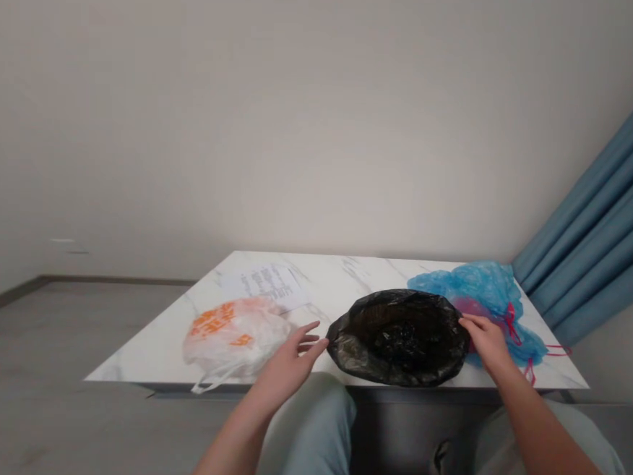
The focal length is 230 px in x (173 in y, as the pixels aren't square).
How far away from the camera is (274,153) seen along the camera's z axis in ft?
6.011

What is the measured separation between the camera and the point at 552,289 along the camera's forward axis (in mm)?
547

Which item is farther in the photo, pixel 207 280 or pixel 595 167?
pixel 207 280

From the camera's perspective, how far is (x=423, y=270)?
0.851m

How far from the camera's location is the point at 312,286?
0.878m

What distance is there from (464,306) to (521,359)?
228mm

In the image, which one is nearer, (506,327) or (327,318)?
(506,327)

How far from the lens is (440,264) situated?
2.868ft

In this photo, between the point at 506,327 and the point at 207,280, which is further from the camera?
the point at 207,280

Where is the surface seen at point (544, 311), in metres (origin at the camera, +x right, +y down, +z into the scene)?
(0.802, 0.357, 0.585)

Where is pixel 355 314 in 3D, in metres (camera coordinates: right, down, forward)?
(0.084, 0.224, 0.492)

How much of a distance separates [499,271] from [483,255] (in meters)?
1.085

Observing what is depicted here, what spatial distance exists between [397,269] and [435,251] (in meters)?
1.024

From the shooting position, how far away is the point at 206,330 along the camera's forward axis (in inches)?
25.17

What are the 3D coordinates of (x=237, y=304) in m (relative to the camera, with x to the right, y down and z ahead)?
(-0.183, 0.228, 0.671)

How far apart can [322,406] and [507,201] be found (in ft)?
6.181

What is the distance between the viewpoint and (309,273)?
3.104ft

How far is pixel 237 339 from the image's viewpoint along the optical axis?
611 mm

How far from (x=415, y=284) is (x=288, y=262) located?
537mm

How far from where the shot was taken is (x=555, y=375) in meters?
0.409

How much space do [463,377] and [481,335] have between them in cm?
30.2
